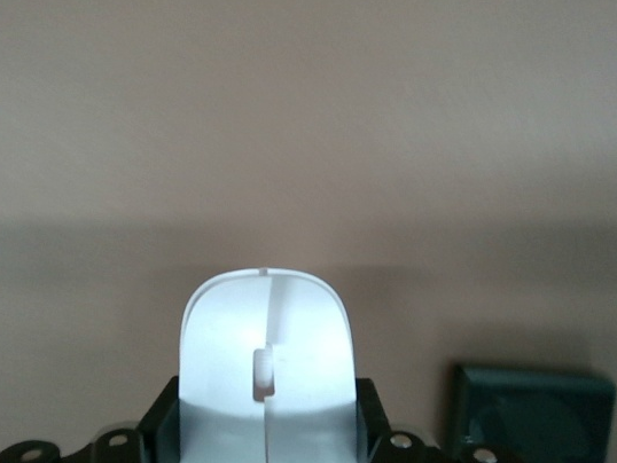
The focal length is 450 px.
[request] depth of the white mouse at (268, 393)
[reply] 0.129 m
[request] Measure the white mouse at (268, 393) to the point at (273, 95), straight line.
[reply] 0.131 m
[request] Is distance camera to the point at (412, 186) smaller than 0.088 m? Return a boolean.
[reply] false
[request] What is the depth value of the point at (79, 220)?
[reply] 0.203 m
